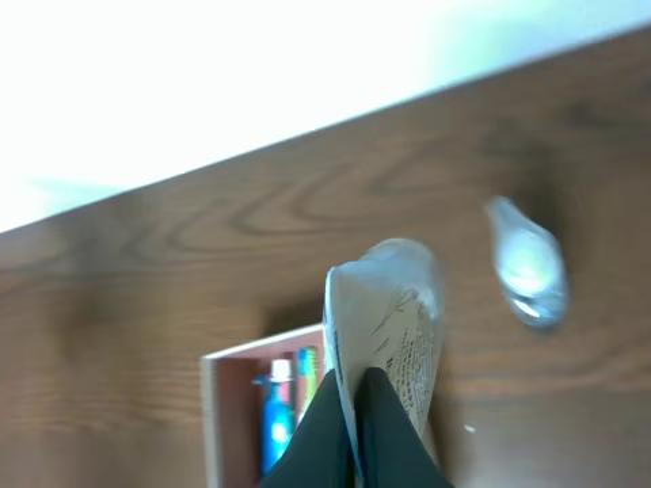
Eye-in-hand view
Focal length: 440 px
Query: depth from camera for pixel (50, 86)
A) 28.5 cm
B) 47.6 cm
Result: B) 47.6 cm
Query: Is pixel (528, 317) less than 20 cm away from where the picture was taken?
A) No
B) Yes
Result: A) No
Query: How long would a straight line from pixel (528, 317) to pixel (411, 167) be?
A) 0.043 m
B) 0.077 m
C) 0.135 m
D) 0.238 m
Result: D) 0.238 m
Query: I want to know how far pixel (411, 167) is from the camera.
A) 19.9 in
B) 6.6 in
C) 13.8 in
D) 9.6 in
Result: A) 19.9 in
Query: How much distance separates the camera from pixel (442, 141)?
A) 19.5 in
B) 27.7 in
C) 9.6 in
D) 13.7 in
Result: A) 19.5 in
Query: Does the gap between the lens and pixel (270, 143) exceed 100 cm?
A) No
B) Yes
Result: A) No
